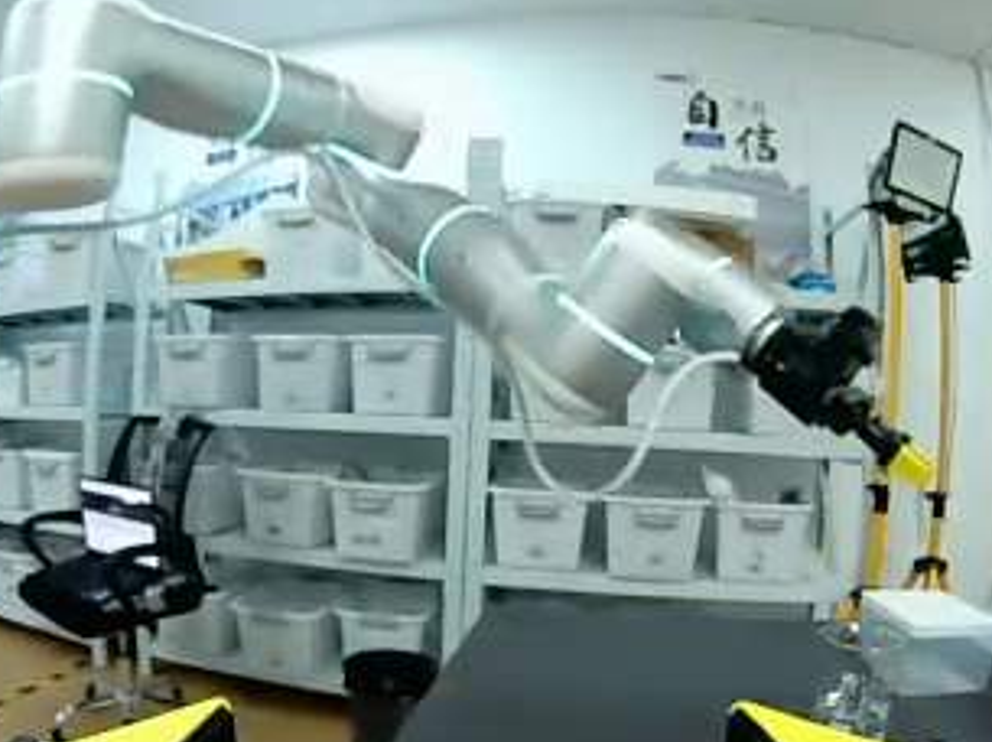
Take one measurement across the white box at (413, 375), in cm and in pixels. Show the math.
Actual size ≈ 28.4 cm
Edges: (352, 375), (447, 375)
Apparent size = 447 - 352 = 95 px
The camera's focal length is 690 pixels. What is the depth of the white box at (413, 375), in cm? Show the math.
Depth = focal length * actual size / apparent size = 690 * 28.4 / 95 = 206.3 cm
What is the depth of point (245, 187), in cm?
256.5
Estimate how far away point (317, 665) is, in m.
2.06
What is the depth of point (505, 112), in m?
2.37
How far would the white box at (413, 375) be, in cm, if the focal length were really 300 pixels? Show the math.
Depth = focal length * actual size / apparent size = 300 * 28.4 / 95 = 89.7 cm
